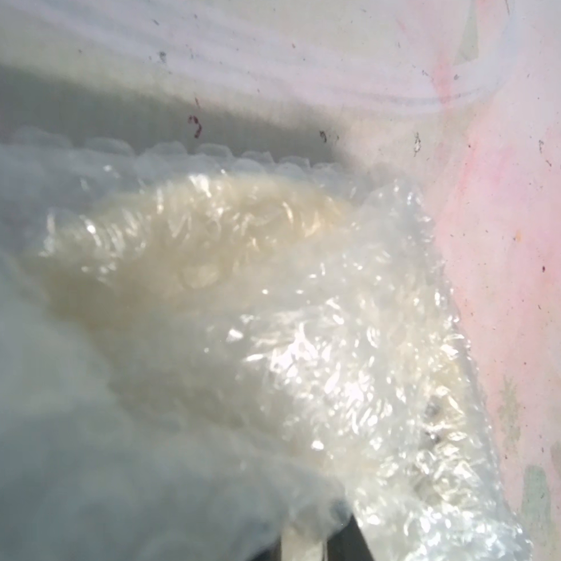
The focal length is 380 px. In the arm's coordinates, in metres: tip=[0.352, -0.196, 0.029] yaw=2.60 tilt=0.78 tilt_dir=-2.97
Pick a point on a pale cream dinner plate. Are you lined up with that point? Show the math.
Pale cream dinner plate: at (194, 240)
Spot straight below the gripper: (271, 467)
Gap right in the picture ≈ -0.023 m
Gap up in the picture ≈ 0.059 m
Picture right, in the arm's axes = (cos(yaw), sin(yaw)) = (cos(2.60), sin(2.60)) = (-0.857, 0.516)
Picture up, in the arm's axes = (-sin(yaw), cos(yaw)) = (-0.516, -0.857)
Move = gap right * picture right + gap up * picture up = -0.023 * (-0.857, 0.516) + 0.059 * (-0.516, -0.857) = (-0.011, -0.062) m
New position = tip + move = (0.352, -0.196) + (-0.011, -0.062) = (0.341, -0.258) m
Length of the move = sqrt((-0.011)^2 + (-0.062)^2) = 0.063 m
Lined up (within 0.02 m)? 0.063 >= 0.02, so no
